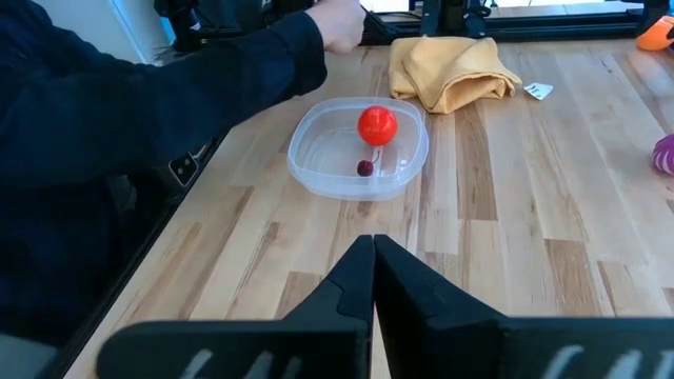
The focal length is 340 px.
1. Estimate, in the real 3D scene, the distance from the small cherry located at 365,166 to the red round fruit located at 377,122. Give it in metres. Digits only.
0.062
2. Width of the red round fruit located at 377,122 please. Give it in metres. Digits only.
0.051
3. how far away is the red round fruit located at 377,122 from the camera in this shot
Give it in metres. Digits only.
0.456
